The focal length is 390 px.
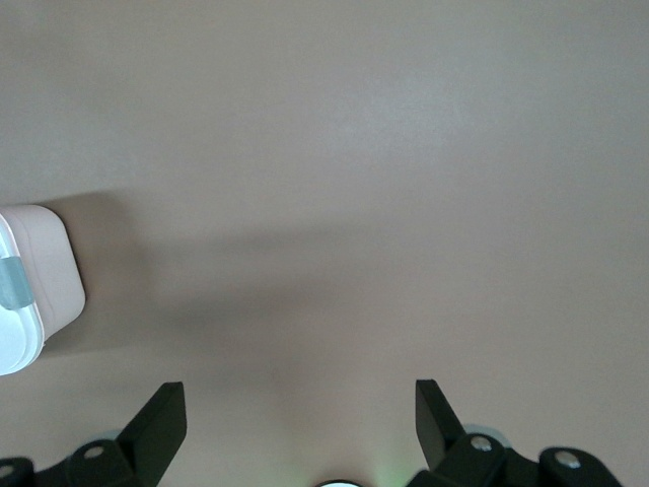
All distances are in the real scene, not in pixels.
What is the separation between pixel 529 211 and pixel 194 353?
23.00 inches

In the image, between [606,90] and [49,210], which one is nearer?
[606,90]

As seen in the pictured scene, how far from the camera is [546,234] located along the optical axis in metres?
0.59

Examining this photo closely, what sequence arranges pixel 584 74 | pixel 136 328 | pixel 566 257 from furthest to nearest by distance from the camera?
pixel 136 328
pixel 566 257
pixel 584 74

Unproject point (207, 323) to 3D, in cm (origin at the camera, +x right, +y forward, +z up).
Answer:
(-19.9, 65.1, -13.0)

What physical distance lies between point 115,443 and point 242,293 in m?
0.53

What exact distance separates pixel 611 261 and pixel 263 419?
620 mm

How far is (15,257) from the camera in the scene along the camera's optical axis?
0.49 metres

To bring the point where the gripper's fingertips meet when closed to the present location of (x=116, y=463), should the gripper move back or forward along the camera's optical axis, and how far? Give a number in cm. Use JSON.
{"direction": "back", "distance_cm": 6.3}

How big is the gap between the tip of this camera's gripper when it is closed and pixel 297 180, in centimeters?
46.0

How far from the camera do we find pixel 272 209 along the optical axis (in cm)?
60.6

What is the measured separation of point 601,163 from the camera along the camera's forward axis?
1.855ft

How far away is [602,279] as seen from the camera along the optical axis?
1.965ft

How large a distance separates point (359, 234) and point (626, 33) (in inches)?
17.90

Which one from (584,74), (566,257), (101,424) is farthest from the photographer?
(101,424)

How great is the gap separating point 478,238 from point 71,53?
66.9 cm

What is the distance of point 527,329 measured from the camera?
2.039ft

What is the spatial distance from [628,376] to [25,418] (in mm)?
1043

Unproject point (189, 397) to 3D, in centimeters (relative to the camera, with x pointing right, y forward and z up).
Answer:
(-24.0, 68.1, -26.5)

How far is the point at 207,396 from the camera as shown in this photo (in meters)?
0.68

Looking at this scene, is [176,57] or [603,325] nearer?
[176,57]

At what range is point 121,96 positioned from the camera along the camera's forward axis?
0.58 m

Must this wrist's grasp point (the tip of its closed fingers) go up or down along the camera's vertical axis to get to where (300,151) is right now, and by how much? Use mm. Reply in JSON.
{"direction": "up", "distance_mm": 199}

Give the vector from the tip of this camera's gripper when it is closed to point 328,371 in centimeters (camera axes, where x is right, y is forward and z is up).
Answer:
(1.3, 49.3, -15.2)

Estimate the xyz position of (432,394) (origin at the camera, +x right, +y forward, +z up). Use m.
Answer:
(0.038, 0.141, -0.054)

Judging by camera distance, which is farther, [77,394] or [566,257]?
[77,394]

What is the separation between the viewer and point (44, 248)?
1.794 feet
